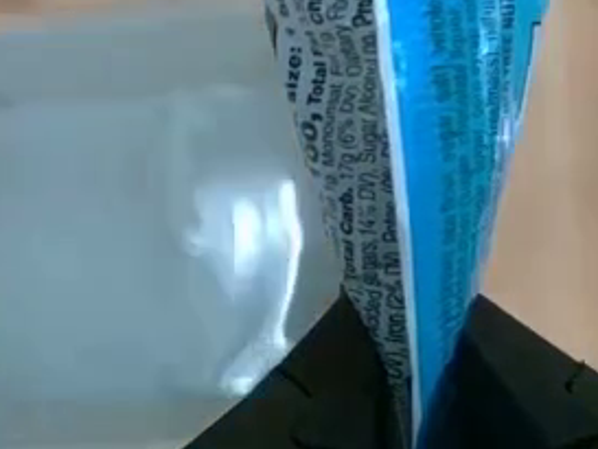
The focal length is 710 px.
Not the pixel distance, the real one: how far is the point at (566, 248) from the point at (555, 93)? about 0.064 m
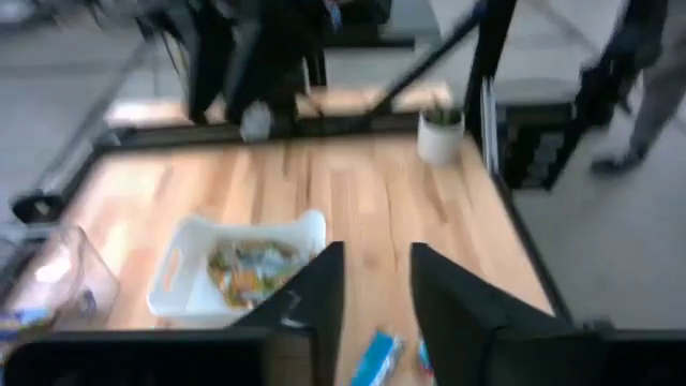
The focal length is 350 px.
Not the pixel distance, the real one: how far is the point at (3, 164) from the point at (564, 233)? about 3.041 m
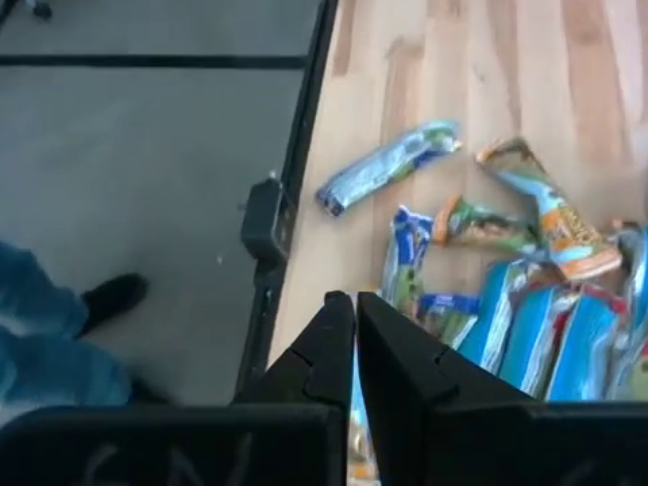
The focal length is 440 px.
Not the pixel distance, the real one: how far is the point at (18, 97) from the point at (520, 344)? about 2.003 m
